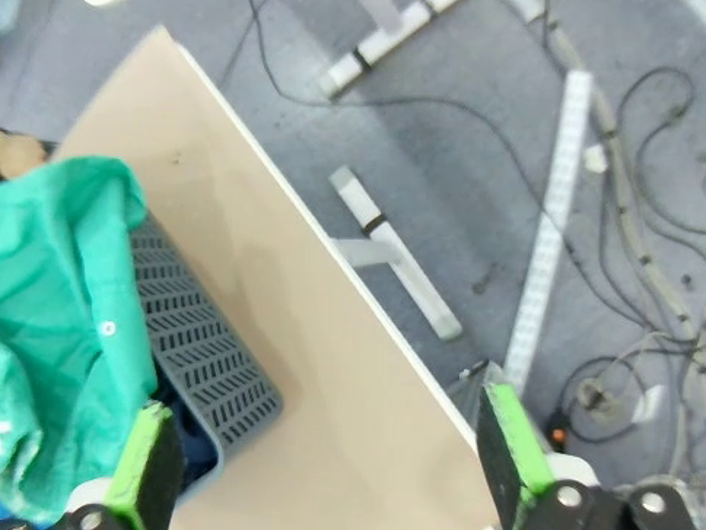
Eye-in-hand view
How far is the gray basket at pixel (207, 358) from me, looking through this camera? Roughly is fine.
Approximately 42 cm.
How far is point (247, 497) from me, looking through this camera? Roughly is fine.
Approximately 50 cm.
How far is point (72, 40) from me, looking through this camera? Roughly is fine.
Approximately 167 cm.
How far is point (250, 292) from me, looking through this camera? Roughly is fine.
Approximately 49 cm.
